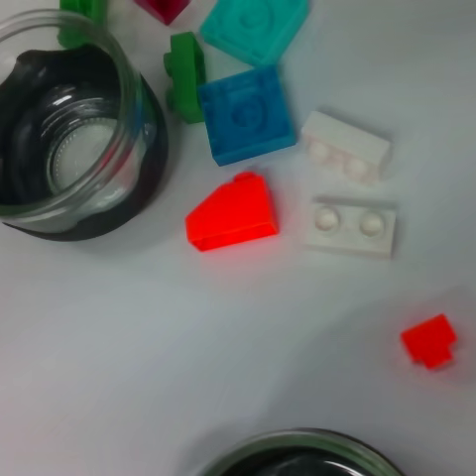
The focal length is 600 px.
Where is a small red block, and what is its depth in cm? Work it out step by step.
Position in the image: (429, 340)
Endpoints: (409, 356), (455, 333)
Size in pixels = √((455 - 409)² + (356 - 333)²) = 51 px
Actual size ≈ 1.7 cm
Distance = focal length · actual size / size in pixels = 600 · 1.7 / 51 = 20.0 cm
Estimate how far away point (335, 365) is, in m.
0.21
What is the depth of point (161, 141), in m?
0.23
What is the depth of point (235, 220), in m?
0.22
